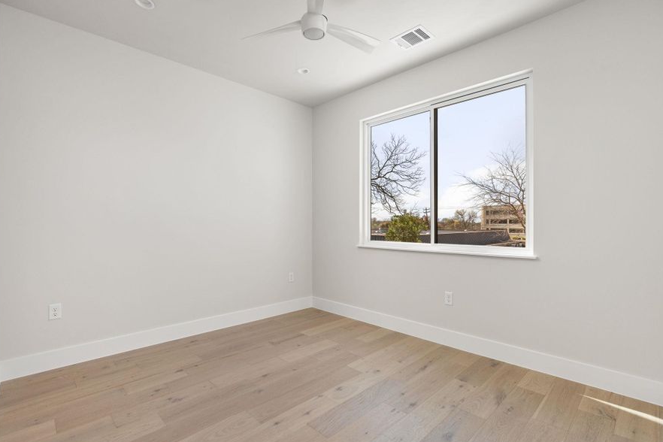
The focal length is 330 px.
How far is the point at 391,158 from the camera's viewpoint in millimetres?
3693

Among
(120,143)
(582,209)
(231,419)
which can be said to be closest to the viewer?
(231,419)

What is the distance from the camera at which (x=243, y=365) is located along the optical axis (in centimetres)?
258

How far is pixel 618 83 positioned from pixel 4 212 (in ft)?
13.9

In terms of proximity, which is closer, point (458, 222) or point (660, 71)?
point (660, 71)

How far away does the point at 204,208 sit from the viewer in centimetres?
338

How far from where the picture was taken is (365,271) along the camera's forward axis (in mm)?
3746

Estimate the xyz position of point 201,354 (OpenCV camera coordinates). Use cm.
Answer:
(-109, 112, 279)

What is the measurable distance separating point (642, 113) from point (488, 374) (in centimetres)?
199

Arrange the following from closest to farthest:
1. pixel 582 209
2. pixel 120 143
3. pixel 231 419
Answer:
pixel 231 419 < pixel 582 209 < pixel 120 143

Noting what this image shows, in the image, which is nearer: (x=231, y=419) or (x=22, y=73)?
(x=231, y=419)

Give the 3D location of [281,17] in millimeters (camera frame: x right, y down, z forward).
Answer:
(-370, -1503, 2463)

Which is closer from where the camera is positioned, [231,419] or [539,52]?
[231,419]

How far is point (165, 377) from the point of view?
7.79ft

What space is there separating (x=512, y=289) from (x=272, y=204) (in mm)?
2625

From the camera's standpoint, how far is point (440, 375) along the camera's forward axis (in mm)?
2418

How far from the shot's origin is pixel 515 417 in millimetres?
1898

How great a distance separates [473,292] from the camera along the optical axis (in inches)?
112

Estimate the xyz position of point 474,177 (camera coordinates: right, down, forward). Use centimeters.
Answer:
(128, -39, 299)

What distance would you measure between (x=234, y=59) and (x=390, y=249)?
2.38 metres

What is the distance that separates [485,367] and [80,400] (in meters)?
2.78

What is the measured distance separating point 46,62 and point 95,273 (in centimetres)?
164

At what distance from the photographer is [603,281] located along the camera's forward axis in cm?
222
